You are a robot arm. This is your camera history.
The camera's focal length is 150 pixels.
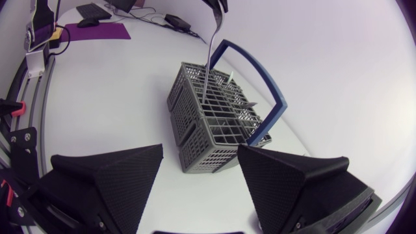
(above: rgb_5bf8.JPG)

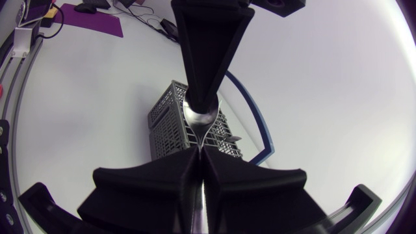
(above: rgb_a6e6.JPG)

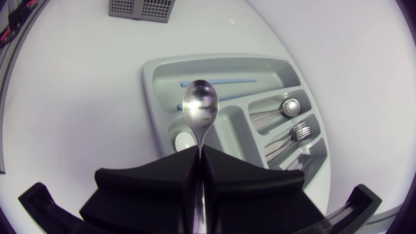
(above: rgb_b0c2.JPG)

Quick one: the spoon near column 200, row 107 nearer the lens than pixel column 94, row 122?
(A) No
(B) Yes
B
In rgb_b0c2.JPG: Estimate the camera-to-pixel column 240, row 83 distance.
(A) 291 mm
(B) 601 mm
A
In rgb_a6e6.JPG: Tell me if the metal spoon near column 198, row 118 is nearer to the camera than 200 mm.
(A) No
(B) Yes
B
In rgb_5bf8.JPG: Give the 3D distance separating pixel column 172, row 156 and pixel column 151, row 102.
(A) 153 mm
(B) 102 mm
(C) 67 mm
A
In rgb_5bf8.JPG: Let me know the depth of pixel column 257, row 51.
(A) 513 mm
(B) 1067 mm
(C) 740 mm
C
